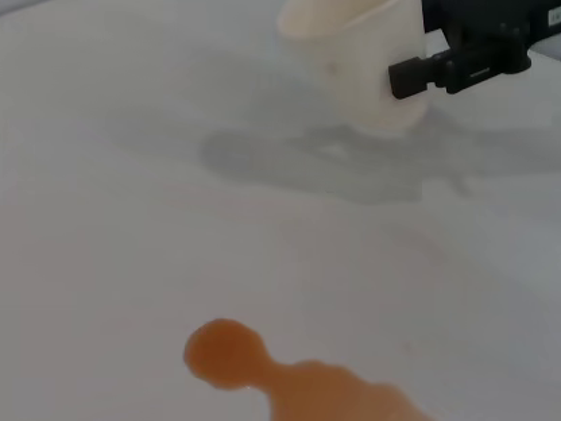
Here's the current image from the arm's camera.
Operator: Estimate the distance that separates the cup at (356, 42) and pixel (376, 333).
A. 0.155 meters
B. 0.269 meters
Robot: A
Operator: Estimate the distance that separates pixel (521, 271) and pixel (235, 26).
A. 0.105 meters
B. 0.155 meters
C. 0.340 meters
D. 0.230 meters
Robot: C
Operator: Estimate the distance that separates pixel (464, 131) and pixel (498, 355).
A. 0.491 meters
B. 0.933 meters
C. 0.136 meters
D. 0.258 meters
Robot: D
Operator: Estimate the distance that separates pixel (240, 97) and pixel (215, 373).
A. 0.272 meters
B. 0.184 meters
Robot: A
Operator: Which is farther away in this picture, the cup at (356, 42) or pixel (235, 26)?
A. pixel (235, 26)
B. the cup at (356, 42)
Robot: A
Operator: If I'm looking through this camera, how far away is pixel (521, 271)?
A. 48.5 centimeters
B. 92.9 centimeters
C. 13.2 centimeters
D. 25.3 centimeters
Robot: A
